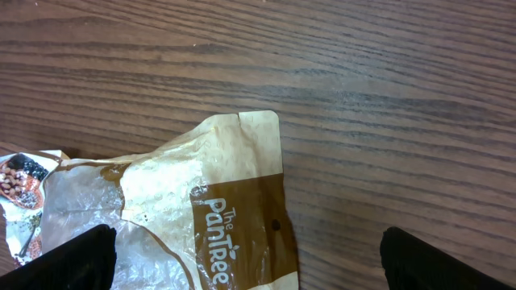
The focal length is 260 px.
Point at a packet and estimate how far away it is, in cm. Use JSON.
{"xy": [189, 197], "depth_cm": 15.9}
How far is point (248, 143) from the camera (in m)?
0.175
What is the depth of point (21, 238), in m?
0.199
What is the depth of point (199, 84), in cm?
18.8
